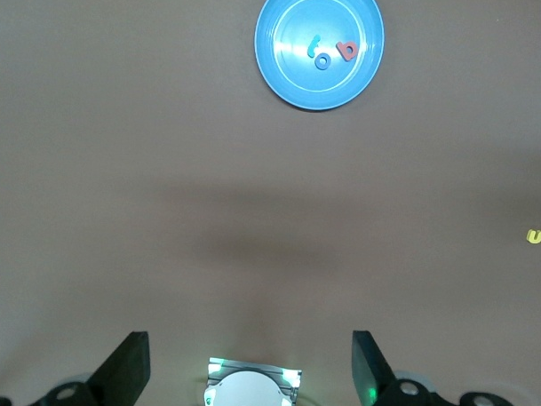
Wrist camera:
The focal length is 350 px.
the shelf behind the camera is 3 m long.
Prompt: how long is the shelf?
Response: the shelf is 3 m long.

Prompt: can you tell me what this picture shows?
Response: a blue plate with a few small colorful letters on it sits on a plain grayish-brown surface, with a yellow letter off to the right and dark gripper fingers at the bottom.

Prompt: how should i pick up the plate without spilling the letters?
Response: grip the rim, keep it level

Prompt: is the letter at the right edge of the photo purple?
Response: no, the letter at the right edge is yellow.

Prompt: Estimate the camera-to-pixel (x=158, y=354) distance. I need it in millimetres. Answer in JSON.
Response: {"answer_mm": 708}

